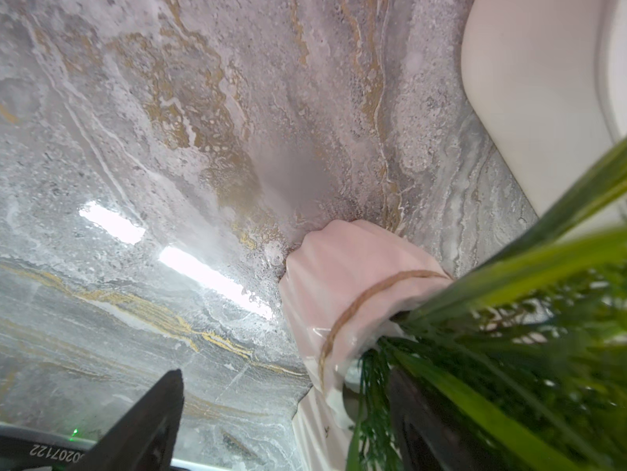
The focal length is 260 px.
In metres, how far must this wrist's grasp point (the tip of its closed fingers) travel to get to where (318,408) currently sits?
0.144

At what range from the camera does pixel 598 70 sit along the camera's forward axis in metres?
0.112

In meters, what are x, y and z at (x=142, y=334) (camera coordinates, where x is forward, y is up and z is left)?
(0.156, -0.058, 0.107)

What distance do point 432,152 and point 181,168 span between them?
0.532 ft

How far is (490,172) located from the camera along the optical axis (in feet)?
0.711

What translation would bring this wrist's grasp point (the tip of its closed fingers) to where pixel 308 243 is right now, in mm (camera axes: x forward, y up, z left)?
(70, 45, -6)

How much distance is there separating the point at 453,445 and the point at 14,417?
23.5cm

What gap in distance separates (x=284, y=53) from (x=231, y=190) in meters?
0.073

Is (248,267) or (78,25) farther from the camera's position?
(248,267)

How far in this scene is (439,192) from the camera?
0.204 meters

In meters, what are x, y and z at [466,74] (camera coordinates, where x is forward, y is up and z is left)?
(0.166, 0.090, -0.090)

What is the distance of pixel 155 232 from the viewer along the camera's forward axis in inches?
5.48

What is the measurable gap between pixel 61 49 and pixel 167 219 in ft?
0.264

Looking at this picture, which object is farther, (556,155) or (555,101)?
(556,155)

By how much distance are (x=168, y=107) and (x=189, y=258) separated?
0.077 m

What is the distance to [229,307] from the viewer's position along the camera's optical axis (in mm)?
173

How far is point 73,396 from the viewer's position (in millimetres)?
153

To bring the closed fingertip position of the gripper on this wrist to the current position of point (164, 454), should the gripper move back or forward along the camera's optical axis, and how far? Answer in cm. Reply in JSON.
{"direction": "back", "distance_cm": 1.7}

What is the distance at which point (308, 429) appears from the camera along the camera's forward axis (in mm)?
208

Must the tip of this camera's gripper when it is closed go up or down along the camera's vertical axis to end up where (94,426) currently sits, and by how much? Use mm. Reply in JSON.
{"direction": "down", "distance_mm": 71}

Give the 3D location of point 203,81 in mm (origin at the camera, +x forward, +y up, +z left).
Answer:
(124, 71, 55)

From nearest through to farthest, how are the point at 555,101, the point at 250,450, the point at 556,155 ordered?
the point at 555,101 → the point at 556,155 → the point at 250,450

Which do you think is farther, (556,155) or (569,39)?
(556,155)

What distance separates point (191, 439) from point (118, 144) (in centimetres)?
20.7

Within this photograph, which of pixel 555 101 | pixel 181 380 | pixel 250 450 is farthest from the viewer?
pixel 250 450

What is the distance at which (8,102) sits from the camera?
0.324 ft

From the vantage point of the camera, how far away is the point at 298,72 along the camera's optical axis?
139 millimetres
